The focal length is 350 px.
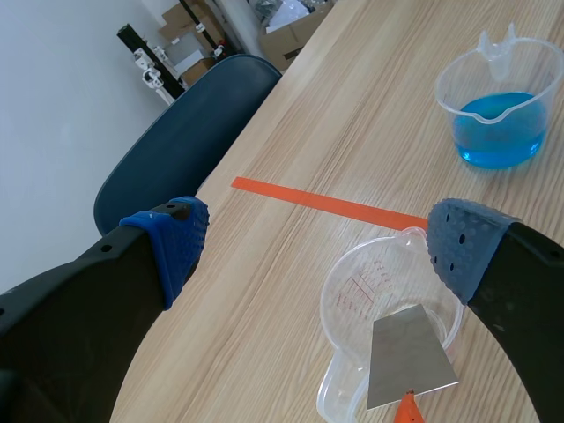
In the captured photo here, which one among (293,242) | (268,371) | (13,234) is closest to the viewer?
(268,371)

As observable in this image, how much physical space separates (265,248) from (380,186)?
0.502ft

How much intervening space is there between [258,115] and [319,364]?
0.44 metres

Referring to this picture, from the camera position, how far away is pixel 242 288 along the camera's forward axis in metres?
0.40

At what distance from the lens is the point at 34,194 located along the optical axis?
3.303 feet

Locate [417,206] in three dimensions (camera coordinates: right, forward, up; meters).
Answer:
(0.135, 0.354, 0.011)

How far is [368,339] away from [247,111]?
505 mm

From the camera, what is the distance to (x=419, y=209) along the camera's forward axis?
0.35m

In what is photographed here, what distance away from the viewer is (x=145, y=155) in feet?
1.98

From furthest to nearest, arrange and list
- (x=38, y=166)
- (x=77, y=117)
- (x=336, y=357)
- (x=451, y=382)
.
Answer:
(x=77, y=117), (x=38, y=166), (x=336, y=357), (x=451, y=382)

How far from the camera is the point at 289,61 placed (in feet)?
7.25

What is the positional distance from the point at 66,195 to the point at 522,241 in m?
1.27

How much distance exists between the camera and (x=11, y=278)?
0.86 meters

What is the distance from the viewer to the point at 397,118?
438mm

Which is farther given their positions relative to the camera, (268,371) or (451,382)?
(268,371)

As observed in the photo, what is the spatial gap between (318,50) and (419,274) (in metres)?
0.50

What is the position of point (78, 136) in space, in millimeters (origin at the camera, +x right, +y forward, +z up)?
(-743, 1239, 295)

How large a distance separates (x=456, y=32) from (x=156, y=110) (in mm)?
1590

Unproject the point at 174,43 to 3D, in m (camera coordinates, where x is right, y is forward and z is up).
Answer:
(-0.705, 2.185, 1.108)

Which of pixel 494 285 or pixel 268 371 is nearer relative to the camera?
pixel 494 285

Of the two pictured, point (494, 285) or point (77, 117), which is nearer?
point (494, 285)

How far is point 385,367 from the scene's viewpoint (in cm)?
19.7

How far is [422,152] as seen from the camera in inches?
15.36
